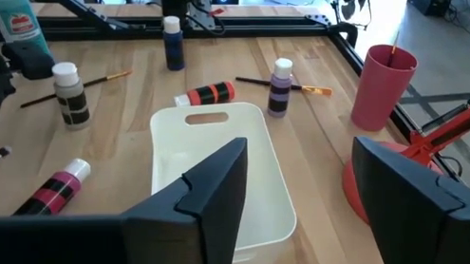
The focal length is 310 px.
[request] Seen from the camera, to align the gripper with the pink cup, should I move the pink cup right or left?
[reply] Left
[request] If the gripper moved sideways into the pink cup, which side of the gripper, left or right, would trail behind the contact, as the camera sees it?
[reply] Left
